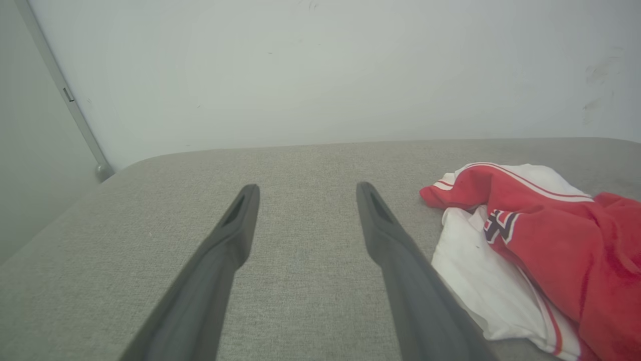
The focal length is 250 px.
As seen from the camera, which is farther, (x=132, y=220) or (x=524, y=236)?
(x=132, y=220)

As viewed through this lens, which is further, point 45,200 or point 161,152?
point 161,152

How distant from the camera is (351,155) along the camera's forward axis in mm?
436

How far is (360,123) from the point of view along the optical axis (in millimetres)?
664

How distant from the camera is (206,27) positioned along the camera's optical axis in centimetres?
55.7

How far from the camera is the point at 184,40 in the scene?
0.569 m

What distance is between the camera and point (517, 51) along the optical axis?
57.5 cm

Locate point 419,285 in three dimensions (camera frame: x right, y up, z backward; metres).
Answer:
(0.025, -0.028, -0.061)

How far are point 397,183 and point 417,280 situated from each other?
29.5cm

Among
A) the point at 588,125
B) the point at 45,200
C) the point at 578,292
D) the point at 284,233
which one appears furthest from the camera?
the point at 588,125

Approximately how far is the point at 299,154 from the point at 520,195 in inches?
12.73

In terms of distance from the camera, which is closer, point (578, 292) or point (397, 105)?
point (578, 292)

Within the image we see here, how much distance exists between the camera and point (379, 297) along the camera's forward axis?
20.6 centimetres

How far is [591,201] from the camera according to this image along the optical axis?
195mm

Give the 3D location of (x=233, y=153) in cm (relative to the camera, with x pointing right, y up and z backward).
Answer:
(-16.7, 3.6, -47.6)

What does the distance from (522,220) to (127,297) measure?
340 mm

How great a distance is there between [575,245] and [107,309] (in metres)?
0.378

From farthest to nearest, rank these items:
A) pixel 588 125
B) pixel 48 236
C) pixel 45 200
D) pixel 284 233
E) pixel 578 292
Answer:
pixel 588 125 → pixel 45 200 → pixel 48 236 → pixel 284 233 → pixel 578 292

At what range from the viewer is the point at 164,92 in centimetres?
62.8

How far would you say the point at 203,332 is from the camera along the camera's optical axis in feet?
0.189

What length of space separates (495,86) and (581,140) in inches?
8.86

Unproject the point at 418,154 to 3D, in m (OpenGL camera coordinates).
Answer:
(0.174, 0.031, -0.427)

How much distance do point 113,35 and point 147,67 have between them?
9.7 centimetres
